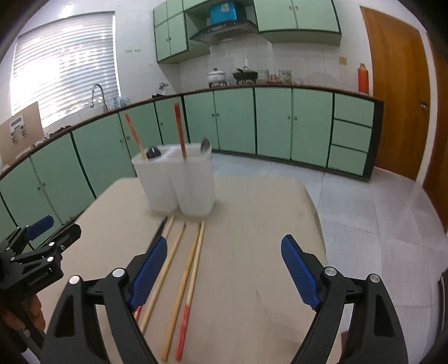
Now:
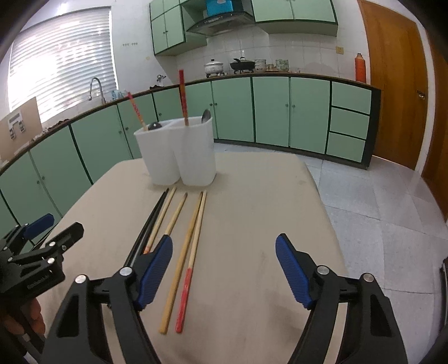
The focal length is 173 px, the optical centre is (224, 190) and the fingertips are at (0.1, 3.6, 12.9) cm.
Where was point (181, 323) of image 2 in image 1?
[180, 353]
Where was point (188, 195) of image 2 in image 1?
[186, 226]
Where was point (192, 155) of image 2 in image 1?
[191, 188]
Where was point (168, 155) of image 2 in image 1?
[166, 184]
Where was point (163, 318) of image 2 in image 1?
[164, 347]
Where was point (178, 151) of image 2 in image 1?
[177, 182]
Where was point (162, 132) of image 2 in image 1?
[160, 164]
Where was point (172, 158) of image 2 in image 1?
[170, 187]
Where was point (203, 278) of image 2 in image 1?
[201, 312]
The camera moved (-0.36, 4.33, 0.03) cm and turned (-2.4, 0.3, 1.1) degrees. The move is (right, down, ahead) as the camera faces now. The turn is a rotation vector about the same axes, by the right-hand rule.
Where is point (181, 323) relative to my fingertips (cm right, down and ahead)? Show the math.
Match in image 1: (180, 353)
Lens distortion: too large to triangulate
Estimated depth: about 12.6 cm
Right of the camera: about -4.1 cm
Down from the camera: about 12.8 cm
Offset = (right, down, depth) - fingertips = (-4.1, 12.8, 12.6) - (0.1, 3.6, 12.9) = (-4.2, 9.2, -0.3) cm
Between the fingers? no
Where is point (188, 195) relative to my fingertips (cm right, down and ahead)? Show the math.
Match in image 1: (186, 226)
Lens distortion: small
Without the rotation = (186, 226) rotated by (2.4, -0.3, -1.1) degrees = (186, 219)
Disparity in y = 219 - 195 = 24 px
Pixels from centre = 219 - 190 = 29 px
Depth = (focal length * move down - pixels from centre * move ahead) / disparity = (173 * 4.33 - 29 * 0.03) / 24 = (749.09 - 0.87) / 24 = 748.22 / 24 = 31.2 cm
Right of the camera = (x - centre x) * depth / focal length = (188 - 224) * 31.2 / 173 = -6.5 cm
Down from the camera = (y - centre y) * depth / focal length = (195 - 190) * 31.2 / 173 = 0.9 cm
Offset = (right, down, depth) - fingertips = (-6.5, 0.9, 31.2) - (0.1, 3.6, 12.9) = (-6.6, -2.7, 18.3) cm
Between the fingers? no
